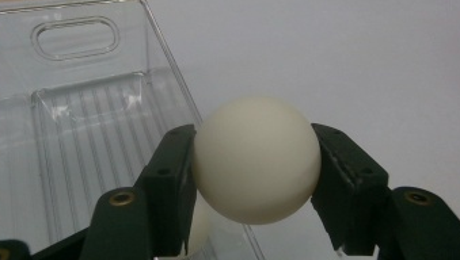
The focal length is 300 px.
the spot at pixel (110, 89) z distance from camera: 24 cm
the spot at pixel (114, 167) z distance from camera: 21 cm
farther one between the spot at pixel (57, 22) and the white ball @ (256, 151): the spot at pixel (57, 22)
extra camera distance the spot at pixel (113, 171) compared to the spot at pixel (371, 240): 14 cm
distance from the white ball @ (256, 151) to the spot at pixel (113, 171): 17 cm
